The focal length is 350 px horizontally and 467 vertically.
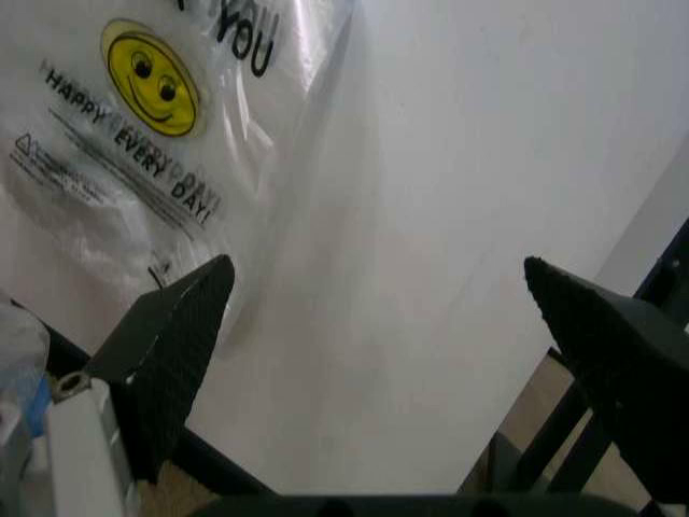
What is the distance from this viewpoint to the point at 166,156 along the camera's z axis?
1.229ft

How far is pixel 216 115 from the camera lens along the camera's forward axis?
0.361 metres

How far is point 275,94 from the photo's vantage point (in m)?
0.327

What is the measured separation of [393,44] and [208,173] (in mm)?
220

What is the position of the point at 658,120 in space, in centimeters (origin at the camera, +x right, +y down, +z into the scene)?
(32.3, -10.8, 35.4)

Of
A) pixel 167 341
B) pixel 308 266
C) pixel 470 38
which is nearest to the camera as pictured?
pixel 167 341

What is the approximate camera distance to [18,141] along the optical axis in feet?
1.249

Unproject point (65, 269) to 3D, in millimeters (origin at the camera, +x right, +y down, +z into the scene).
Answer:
(-373, 9, 466)

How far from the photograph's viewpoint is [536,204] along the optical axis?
15.10 inches

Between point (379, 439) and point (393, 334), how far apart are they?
0.116 meters

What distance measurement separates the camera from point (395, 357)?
1.440 ft

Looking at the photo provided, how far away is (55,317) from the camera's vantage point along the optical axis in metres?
0.484

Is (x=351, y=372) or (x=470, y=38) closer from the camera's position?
(x=470, y=38)

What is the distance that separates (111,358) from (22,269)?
0.559 metres

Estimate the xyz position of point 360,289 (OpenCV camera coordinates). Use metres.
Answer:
(0.022, 0.025, 0.426)

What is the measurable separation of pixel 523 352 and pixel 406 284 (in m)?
0.155

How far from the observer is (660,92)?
0.349m

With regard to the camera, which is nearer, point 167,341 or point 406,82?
point 167,341

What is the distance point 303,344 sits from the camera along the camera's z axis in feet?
1.473

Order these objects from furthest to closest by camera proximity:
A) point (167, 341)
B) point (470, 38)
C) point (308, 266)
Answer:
1. point (308, 266)
2. point (470, 38)
3. point (167, 341)

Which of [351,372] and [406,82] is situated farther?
[351,372]

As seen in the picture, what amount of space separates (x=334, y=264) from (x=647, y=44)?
1.179 ft

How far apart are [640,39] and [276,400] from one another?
1.655 ft
